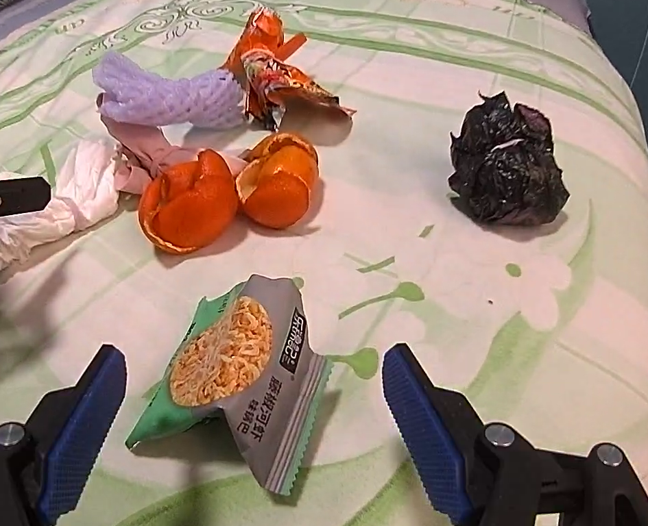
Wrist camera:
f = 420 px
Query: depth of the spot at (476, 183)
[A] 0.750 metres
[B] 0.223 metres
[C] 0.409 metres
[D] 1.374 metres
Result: B
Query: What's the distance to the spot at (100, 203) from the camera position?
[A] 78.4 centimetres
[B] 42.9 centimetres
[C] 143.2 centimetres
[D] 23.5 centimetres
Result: D
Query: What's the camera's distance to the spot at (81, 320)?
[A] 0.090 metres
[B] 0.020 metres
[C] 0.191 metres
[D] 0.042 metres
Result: C
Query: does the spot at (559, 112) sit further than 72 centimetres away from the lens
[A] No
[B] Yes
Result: A
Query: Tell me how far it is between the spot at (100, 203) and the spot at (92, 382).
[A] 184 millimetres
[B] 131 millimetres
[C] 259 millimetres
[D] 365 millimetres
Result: A
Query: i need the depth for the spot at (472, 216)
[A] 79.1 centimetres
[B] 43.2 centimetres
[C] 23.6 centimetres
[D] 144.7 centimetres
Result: C
